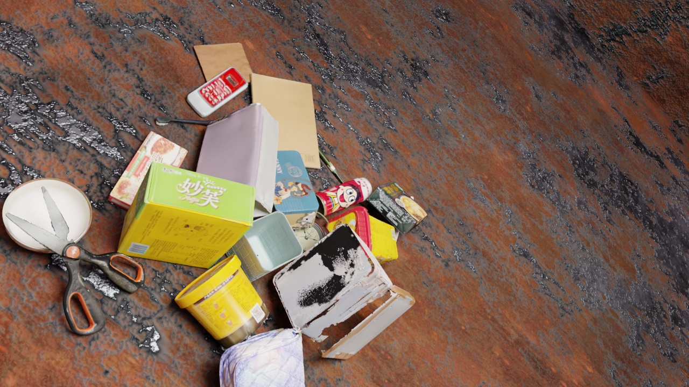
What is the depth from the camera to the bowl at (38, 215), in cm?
74.2
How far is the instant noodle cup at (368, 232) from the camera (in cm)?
102.1
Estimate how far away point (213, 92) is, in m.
1.010
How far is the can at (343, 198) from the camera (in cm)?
105.9
